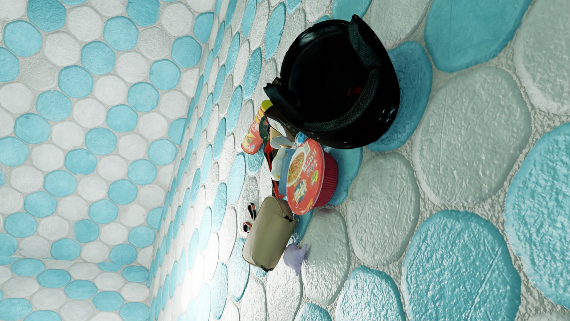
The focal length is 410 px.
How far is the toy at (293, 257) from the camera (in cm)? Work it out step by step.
Opposite edges: (306, 243), (295, 275)
True size ≈ 8.7 cm
Apparent size = sqrt((306 - 295)^2 + (275 - 243)^2) = 34 px
Depth = focal length * true size / apparent size = 410 * 8.7 / 34 = 104.9 cm
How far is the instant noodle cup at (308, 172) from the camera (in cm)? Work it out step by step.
Opposite edges: (310, 138), (303, 214)
True size ≈ 19.2 cm
Apparent size = sqrt((310 - 303)^2 + (214 - 138)^2) = 76 px
Depth = focal length * true size / apparent size = 410 * 19.2 / 76 = 103.6 cm
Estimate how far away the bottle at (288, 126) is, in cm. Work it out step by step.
Opposite edges: (271, 106), (315, 139)
True size ≈ 15.3 cm
Apparent size = sqrt((315 - 271)^2 + (139 - 106)^2) = 55 px
Depth = focal length * true size / apparent size = 410 * 15.3 / 55 = 114.1 cm
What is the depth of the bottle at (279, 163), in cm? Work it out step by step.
Opposite edges: (283, 144), (272, 180)
True size ≈ 11.1 cm
Apparent size = sqrt((283 - 272)^2 + (180 - 144)^2) = 38 px
Depth = focal length * true size / apparent size = 410 * 11.1 / 38 = 119.8 cm
